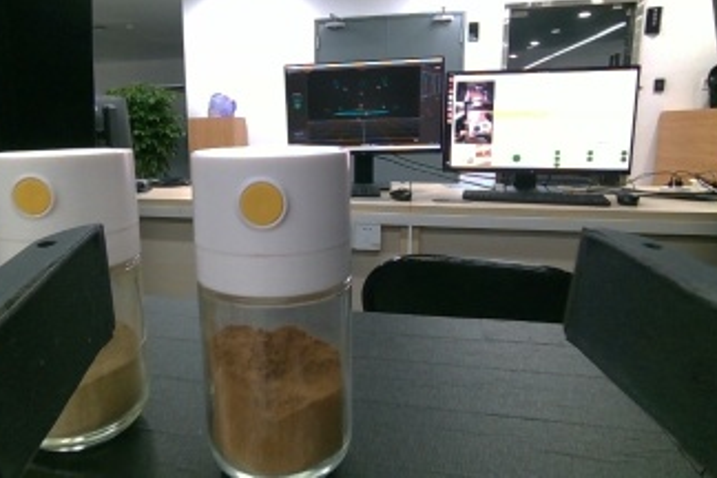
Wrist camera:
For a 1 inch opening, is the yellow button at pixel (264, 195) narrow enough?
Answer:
Yes
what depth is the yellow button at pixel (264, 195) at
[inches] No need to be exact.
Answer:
6 inches
